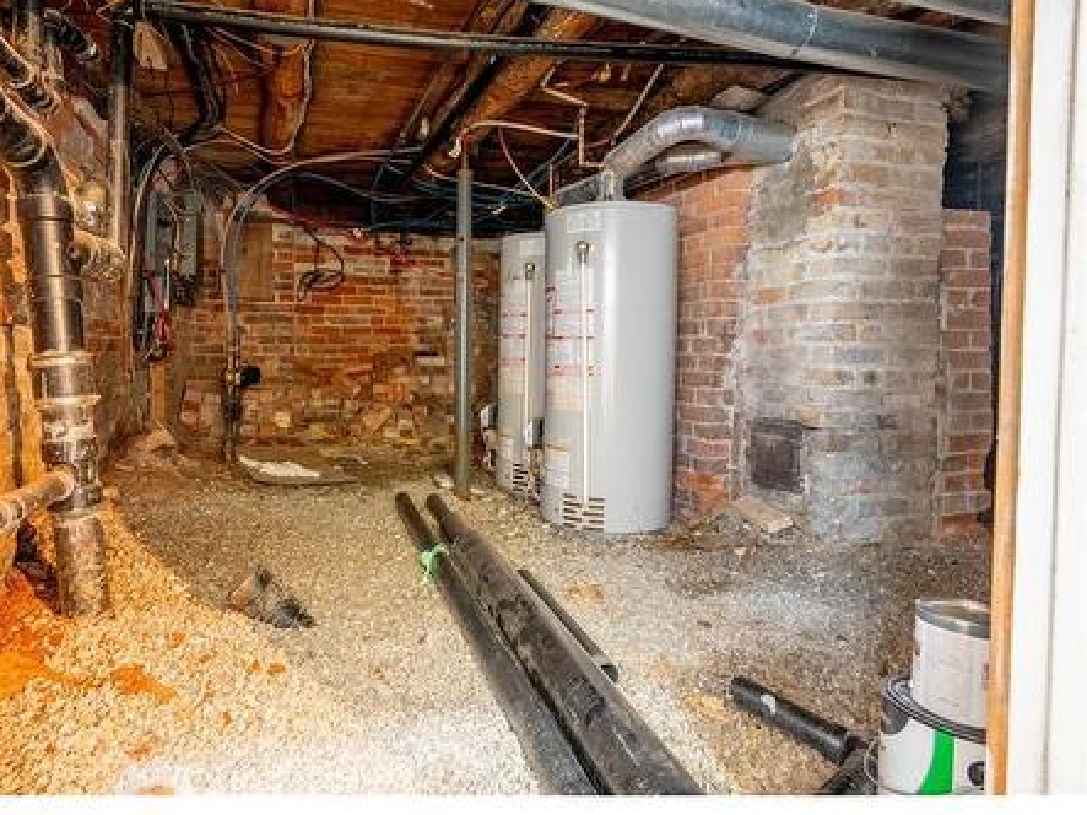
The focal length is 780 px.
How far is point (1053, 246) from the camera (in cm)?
94.9
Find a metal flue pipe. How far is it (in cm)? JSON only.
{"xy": [776, 25], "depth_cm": 201.9}
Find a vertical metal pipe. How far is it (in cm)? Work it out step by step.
Location: (464, 325)
Endpoints: (462, 497), (464, 165)
Size in pixels = √((464 − 462)² + (497 − 165)²) = 332 px
Physical size ≈ 156.4 cm
Distance from the camera = focal length × physical size / size in pixels = 780 × 156.4 / 332 = 367.4 cm
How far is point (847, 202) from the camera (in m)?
2.580
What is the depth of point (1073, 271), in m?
0.936
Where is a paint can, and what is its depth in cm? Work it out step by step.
Location: (953, 659)
Endpoints: (945, 600), (958, 722)
Size in pixels = √((958 − 945)² + (722 − 600)²) = 123 px
Physical size ≈ 19.7 cm
Distance from the camera = focal length × physical size / size in pixels = 780 × 19.7 / 123 = 124.9 cm
